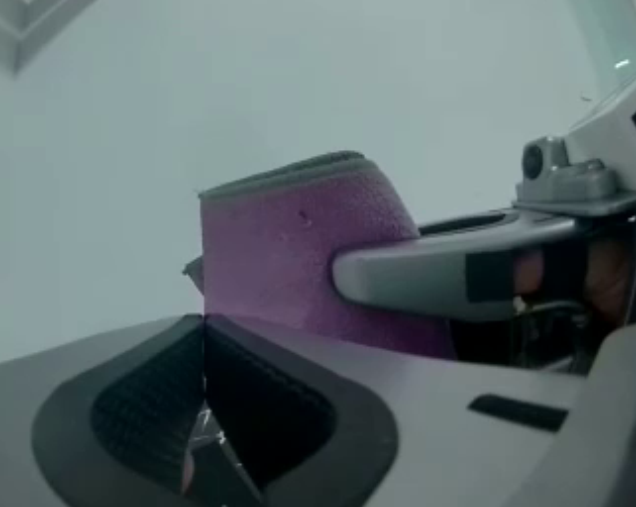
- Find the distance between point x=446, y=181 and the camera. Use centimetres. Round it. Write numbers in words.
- Ninety-three centimetres.
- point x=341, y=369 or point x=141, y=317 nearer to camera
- Point x=341, y=369.
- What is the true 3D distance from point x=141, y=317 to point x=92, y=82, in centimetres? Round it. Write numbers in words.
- Seventy-six centimetres.
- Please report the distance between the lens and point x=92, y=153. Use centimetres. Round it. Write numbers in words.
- Sixty-seven centimetres.
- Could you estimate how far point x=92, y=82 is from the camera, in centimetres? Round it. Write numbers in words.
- Sixty-three centimetres.
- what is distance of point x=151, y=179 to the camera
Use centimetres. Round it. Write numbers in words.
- Seventy-three centimetres.
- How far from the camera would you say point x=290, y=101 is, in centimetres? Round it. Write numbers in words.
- Seventy-eight centimetres.
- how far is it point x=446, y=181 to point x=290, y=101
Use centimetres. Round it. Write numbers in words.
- Fifty-three centimetres.
